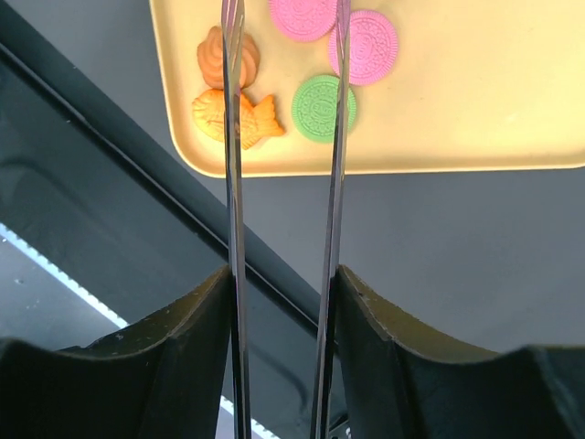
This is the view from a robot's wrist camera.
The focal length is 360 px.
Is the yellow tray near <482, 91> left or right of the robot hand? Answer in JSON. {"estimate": "right"}
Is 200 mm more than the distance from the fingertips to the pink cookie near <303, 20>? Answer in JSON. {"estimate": true}
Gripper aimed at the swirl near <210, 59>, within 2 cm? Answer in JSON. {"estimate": false}
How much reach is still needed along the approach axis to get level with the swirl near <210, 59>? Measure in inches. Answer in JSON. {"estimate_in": 5.9}
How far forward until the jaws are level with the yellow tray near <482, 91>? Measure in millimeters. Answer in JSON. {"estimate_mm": 138}
